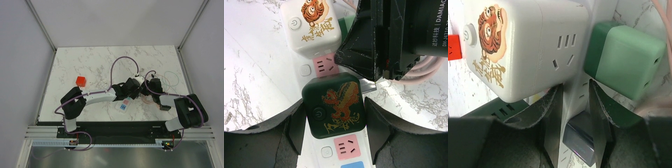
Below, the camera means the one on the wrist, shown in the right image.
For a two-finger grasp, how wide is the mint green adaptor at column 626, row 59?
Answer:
4.7 cm
